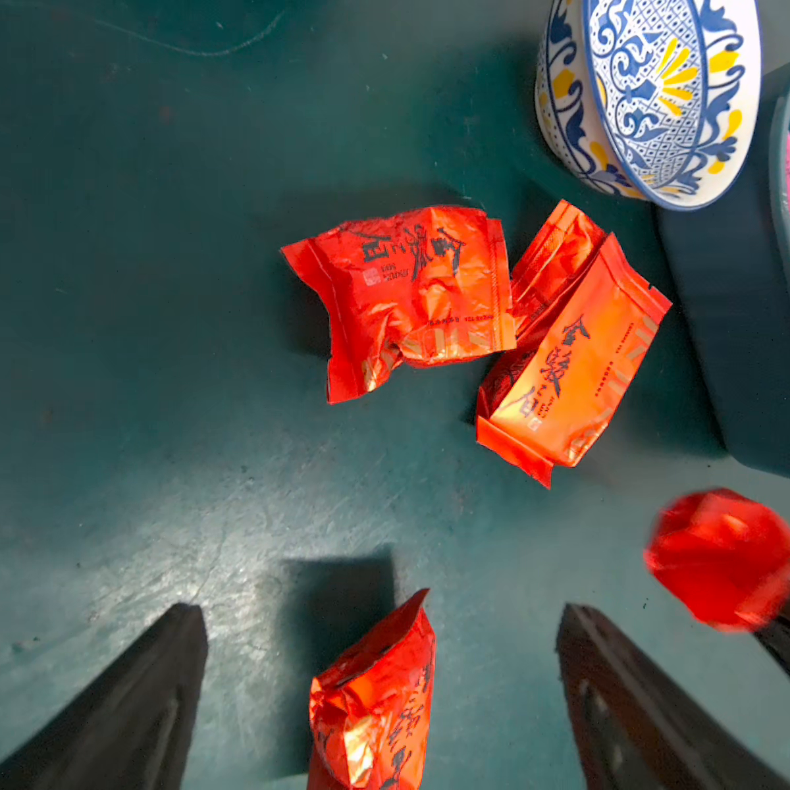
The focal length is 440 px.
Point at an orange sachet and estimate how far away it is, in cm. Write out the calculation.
Position in the image: (550, 393)
Endpoints: (501, 455), (645, 280)
Size in the image = sqrt((645 - 501)^2 + (455 - 280)^2) = 227 px
Real size ≈ 9.8 cm
Distance = focal length * real size / size in the image = 440 * 9.8 / 227 = 19.0 cm
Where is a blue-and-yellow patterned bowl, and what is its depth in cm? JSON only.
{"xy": [647, 75], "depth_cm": 21.8}
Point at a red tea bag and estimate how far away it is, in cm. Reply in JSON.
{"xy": [410, 275], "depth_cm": 15.3}
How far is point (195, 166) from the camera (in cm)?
14.4
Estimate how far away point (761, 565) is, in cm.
16.6
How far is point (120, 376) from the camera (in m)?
0.137
